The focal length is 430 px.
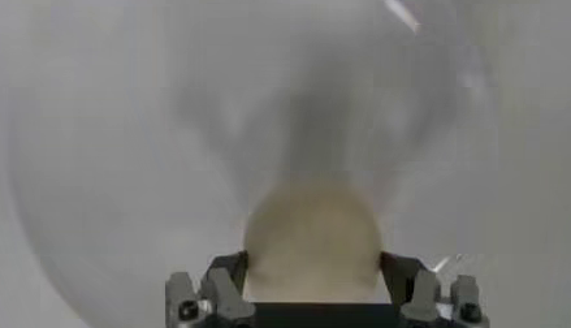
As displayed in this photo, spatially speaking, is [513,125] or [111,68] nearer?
[111,68]

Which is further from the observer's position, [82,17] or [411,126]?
[411,126]

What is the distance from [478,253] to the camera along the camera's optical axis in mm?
311

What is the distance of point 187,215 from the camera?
290 mm

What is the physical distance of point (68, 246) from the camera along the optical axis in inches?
11.16

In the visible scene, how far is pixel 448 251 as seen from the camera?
1.011ft

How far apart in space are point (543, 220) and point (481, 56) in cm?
13.2

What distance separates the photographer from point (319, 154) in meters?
0.30

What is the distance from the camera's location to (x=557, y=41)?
312 mm

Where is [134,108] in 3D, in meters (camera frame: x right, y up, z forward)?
(-0.099, 0.036, 0.281)

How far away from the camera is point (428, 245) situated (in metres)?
0.31

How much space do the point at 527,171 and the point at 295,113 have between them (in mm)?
179

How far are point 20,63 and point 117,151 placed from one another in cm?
8.5

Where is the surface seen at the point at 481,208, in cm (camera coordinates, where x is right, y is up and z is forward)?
(14.5, -3.3, 30.9)

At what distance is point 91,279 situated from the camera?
28.6 cm

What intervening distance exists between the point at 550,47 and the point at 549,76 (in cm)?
2.1

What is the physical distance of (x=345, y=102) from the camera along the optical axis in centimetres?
29.6

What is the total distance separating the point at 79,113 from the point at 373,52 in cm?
20.0

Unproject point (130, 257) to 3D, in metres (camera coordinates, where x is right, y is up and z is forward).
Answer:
(-0.104, -0.062, 0.287)

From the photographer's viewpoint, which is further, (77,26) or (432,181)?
(432,181)

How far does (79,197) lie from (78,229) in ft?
0.07
